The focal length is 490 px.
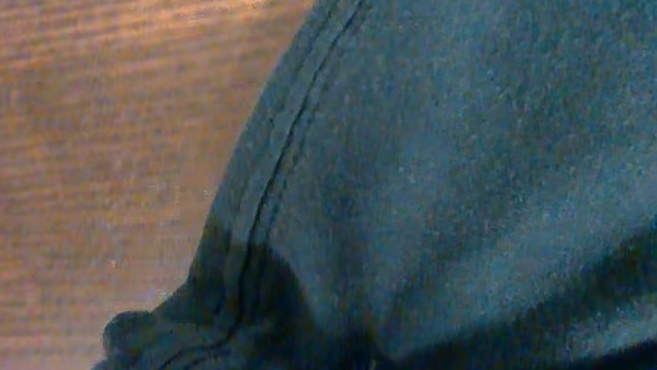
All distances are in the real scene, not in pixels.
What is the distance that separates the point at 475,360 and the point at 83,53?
103mm

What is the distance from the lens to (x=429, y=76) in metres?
0.094

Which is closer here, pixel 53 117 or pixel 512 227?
pixel 512 227

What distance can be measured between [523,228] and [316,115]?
0.150ft

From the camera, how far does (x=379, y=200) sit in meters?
0.097

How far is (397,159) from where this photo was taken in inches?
3.78

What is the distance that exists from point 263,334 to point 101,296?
3.8 cm

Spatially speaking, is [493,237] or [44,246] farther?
[44,246]

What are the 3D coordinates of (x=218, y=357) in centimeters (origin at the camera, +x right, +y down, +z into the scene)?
(-2.2, 3.5, 10.2)

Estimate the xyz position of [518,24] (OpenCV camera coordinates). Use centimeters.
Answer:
(3.5, -3.0, 8.9)

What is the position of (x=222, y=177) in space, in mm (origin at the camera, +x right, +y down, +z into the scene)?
(-21, -1, 103)

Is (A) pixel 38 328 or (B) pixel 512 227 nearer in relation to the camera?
(B) pixel 512 227

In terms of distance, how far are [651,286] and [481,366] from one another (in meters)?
0.036

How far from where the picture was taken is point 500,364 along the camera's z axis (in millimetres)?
94

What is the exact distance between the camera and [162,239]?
10.7 centimetres

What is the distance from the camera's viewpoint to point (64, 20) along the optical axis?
109mm

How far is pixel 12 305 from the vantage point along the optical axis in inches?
4.62

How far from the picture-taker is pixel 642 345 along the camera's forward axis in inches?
3.44

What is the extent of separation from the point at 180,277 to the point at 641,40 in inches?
4.00

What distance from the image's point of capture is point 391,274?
9.8 centimetres
